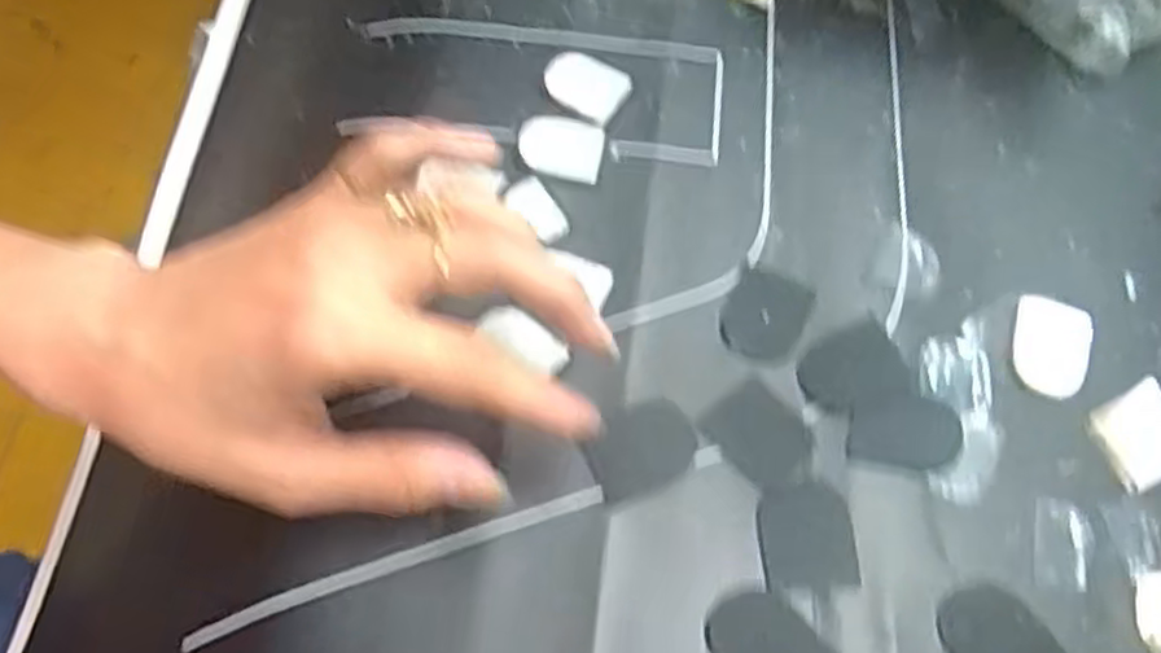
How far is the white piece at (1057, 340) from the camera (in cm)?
30.5
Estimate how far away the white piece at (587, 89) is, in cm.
35.6
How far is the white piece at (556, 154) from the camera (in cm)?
34.2
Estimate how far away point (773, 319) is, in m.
0.311
